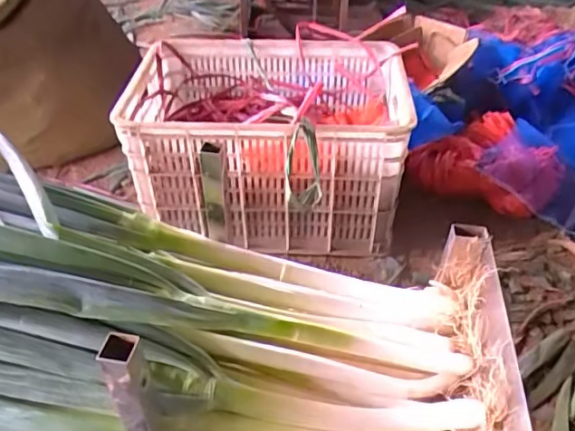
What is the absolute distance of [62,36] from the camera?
1.276m

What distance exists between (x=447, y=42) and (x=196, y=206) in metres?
0.757

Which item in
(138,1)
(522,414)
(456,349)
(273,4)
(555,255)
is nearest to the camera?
(522,414)

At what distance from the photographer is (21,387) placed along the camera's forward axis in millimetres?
481

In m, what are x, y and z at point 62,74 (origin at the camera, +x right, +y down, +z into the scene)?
(-0.543, -0.340, 1.298)

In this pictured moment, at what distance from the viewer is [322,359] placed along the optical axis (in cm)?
57.4

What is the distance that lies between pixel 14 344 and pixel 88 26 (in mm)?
971

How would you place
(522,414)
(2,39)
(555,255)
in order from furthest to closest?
(2,39), (555,255), (522,414)

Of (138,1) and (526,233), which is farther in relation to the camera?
(138,1)

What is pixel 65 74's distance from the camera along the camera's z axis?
1294 millimetres

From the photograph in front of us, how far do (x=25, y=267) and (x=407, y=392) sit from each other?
0.410 metres

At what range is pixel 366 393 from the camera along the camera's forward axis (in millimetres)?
578

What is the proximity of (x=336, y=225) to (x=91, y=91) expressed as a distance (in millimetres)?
709

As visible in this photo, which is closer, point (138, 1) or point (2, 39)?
point (2, 39)

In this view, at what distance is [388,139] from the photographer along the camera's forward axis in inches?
33.87

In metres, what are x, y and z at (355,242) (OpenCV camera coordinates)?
(0.130, 0.051, 1.027)

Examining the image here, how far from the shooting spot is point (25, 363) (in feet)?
1.588

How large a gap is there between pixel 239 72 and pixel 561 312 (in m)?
0.772

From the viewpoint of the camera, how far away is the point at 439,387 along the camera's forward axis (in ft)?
1.921

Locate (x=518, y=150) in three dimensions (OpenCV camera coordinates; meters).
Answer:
(0.490, -0.138, 1.140)

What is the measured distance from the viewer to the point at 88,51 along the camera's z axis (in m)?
1.277

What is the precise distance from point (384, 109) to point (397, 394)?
24.40 inches

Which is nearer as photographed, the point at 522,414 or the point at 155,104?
the point at 522,414
